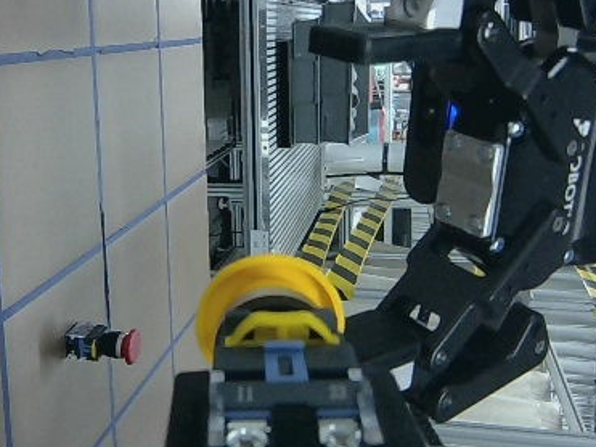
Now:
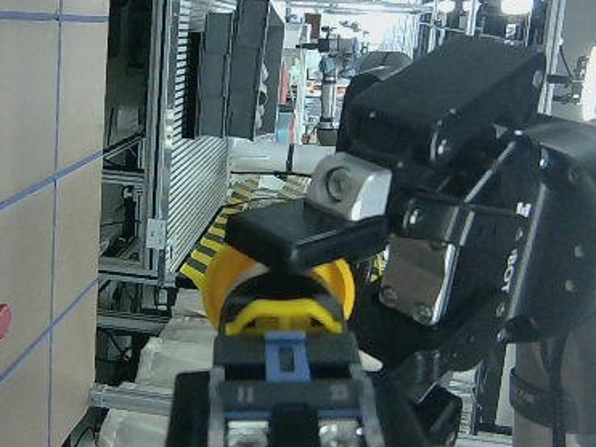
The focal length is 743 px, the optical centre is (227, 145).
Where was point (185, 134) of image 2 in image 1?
[281, 143]
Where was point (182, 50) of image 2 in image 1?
[271, 61]
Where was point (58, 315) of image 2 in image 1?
[177, 335]
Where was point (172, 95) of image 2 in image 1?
[265, 106]
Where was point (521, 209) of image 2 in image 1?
moved
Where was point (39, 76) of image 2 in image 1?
[144, 104]
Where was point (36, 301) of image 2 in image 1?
[156, 322]
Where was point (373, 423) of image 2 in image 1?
on the gripper
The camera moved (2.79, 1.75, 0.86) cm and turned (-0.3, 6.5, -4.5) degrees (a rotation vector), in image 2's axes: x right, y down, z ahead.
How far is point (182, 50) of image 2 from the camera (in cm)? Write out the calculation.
Same point in image 1: (271, 61)
Lens distortion: small
With the camera's turn undone = (271, 61) rotated by (0.3, -6.5, 4.5) degrees = (193, 58)
Shift in x = 193 - 182 = 11 px
Pixels from centre = 193 - 227 = -34 px
Depth = (focal length * move right - pixels from centre * move ahead) / shift = (743 * 2.79 - (-34) * 0.86) / 11 = (2072.97 - (-29.24)) / 11 = 2102.21 / 11 = 191.1 cm
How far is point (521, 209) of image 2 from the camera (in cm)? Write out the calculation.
Same point in image 1: it moved, so can't triangulate
Depth by eye ≈ 23.8 cm
